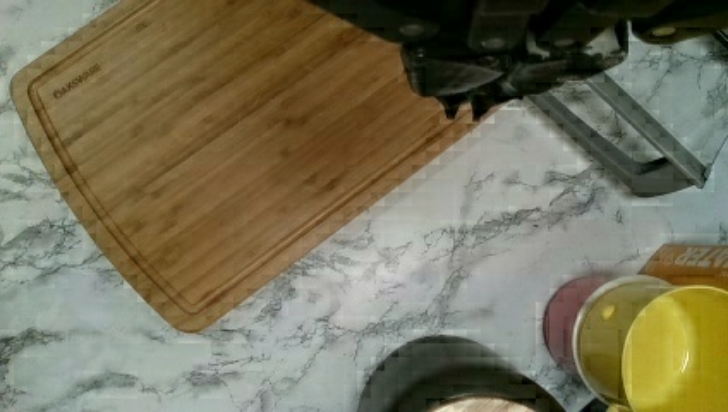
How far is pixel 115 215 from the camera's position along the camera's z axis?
47.7cm

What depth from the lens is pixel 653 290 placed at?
0.378 metres

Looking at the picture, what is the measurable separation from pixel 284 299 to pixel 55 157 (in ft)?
0.793

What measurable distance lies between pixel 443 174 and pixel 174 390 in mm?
321

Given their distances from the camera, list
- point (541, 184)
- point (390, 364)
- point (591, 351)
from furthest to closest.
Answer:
point (541, 184)
point (390, 364)
point (591, 351)

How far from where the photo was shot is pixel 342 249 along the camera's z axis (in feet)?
1.661

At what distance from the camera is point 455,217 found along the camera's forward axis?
0.515 meters

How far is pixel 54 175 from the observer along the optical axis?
1.568 feet

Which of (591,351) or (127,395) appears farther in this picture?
(127,395)

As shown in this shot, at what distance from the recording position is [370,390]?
469 mm

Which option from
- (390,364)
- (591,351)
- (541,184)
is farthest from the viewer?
(541,184)

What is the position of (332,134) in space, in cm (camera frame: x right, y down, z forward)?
(-3.7, -6.2, 49.6)

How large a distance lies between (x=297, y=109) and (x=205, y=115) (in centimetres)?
8.5

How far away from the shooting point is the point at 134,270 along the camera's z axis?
47.7cm

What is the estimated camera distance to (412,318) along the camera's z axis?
50.4cm

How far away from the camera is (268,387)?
1.607 ft

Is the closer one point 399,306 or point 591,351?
point 591,351

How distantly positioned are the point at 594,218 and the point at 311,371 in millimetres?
310

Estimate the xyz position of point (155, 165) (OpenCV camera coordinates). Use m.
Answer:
(-0.196, -0.032, 0.482)

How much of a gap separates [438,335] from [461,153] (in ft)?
0.580

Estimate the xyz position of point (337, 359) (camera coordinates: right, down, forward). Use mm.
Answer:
(-32, 149, 496)

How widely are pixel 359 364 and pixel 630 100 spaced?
1.106 feet

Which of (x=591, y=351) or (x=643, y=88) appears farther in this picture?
(x=643, y=88)
